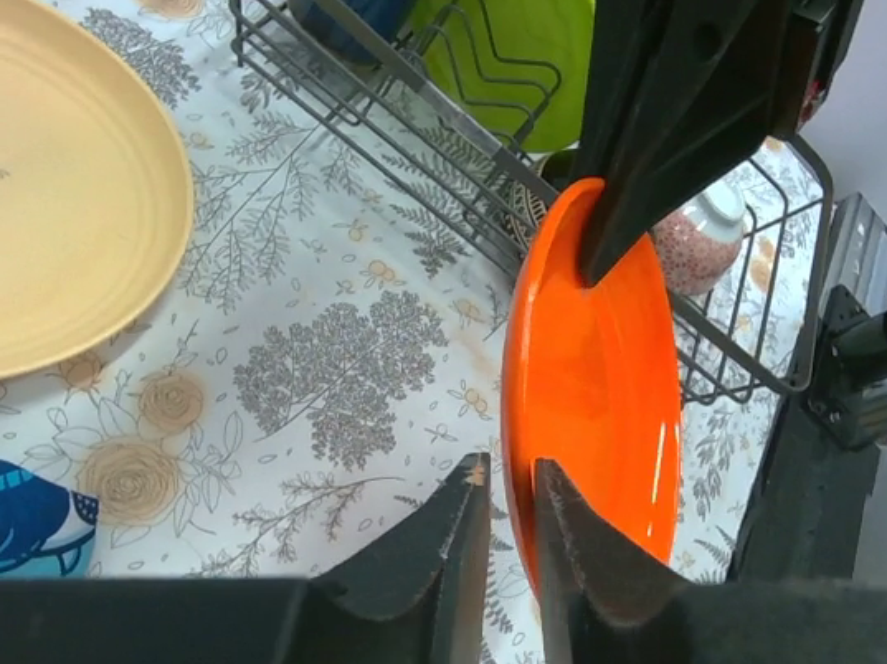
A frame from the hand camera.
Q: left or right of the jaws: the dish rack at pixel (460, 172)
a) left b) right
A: a
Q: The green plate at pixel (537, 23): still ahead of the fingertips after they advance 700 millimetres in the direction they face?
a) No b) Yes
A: a
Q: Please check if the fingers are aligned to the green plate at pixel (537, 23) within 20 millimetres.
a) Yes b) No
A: b
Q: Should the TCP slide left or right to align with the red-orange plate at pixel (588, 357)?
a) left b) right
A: b
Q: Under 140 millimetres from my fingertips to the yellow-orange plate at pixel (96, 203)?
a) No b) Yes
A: a
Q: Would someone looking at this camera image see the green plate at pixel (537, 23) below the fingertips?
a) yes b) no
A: b
